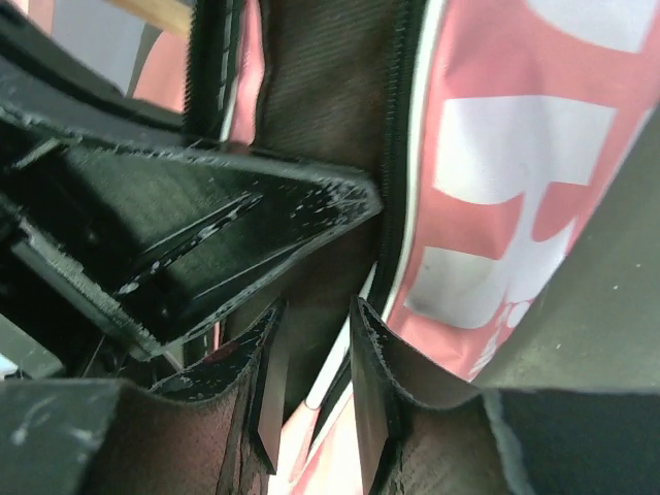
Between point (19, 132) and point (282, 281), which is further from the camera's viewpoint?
point (282, 281)

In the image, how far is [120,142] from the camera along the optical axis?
96 millimetres

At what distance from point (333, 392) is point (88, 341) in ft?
0.355

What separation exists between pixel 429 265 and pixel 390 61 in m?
0.073

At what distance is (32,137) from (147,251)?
0.040m

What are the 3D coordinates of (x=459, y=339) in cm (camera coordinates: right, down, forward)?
(5.6, 3.8, 17.3)

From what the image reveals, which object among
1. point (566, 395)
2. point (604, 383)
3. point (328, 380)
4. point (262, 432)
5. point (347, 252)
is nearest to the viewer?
point (566, 395)

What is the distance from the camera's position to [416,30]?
0.335 ft

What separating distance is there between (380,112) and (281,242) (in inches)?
1.90

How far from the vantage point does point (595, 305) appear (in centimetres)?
23.6

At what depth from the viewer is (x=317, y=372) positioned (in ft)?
0.593

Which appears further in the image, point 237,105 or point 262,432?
point 237,105

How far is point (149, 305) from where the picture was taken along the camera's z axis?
12.0 centimetres

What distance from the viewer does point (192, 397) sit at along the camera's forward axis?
0.066 meters

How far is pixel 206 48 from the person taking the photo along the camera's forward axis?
0.096m

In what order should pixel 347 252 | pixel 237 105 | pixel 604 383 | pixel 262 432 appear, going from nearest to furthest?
pixel 262 432 < pixel 237 105 < pixel 347 252 < pixel 604 383

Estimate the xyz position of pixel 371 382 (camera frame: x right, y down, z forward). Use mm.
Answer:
(9, 28, 87)

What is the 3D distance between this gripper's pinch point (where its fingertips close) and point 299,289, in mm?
11

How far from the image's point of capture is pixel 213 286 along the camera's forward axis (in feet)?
0.418

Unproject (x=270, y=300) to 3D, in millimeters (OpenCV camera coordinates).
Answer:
(-23, 19, 155)

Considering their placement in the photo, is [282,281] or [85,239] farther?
[282,281]

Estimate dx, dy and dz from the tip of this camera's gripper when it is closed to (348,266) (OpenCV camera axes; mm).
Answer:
(11, -14, 3)

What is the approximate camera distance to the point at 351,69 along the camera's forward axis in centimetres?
10.8

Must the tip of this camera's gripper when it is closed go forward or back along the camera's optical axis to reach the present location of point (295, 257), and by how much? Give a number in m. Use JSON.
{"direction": "back", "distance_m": 0.023}

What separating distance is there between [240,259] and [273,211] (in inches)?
0.75

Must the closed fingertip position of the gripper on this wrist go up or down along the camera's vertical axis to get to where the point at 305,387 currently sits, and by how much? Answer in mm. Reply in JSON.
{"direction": "down", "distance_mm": 43}

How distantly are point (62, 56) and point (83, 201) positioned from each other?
0.149ft
